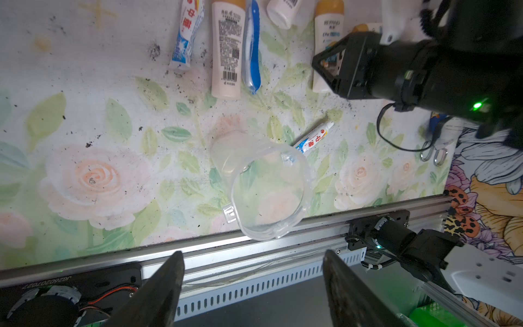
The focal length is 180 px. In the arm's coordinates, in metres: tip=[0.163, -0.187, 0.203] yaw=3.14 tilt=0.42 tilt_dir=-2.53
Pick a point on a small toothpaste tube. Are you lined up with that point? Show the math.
Small toothpaste tube: pixel (314, 138)
Going straight down, the gripper lands at: (211, 165)
Offset right in the image ≈ 0.170 m
Offset up in the image ≈ 0.030 m
Image right, in the arm's axes = (cos(yaw), sin(yaw)) = (cos(3.14), sin(3.14)) = (-1.000, 0.002)
Image up, in the arm's axes = (-sin(yaw), cos(yaw)) = (-0.002, -1.000)
Move = offset right · image right + offset up · image up = 0.170 · (-1.000, 0.002) + 0.030 · (-0.002, -1.000) = (-0.170, -0.030) m
Target = tip + move = (0.163, -0.187) + (-0.170, -0.030) = (-0.007, -0.217) m
Distance to move = √((-0.170)² + (-0.030)²) = 0.173 m
Lined up (within 0.02 m)? 0.173 ≥ 0.02, so no
